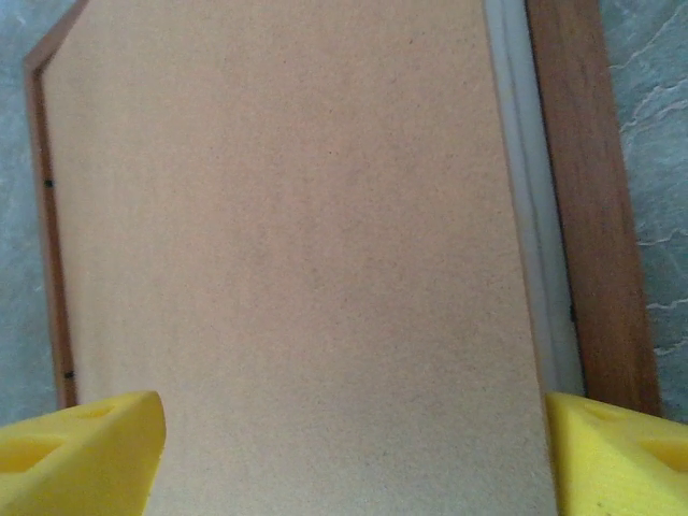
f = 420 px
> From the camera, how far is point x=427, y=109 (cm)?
12.9 centimeters
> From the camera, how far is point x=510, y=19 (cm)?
11.6 centimeters
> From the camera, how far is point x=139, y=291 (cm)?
23.8 centimeters
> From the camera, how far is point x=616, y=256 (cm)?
10.5 centimeters
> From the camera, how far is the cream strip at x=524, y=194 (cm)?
11.5 centimeters
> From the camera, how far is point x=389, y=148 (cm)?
13.8 centimeters
